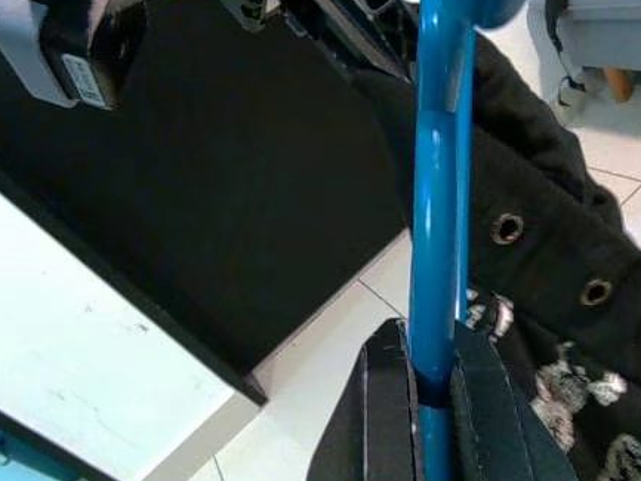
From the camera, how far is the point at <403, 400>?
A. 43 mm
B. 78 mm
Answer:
B
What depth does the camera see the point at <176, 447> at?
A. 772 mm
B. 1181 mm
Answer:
B
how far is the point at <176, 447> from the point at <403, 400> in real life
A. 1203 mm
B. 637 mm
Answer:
A
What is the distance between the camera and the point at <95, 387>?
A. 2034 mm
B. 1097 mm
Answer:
B
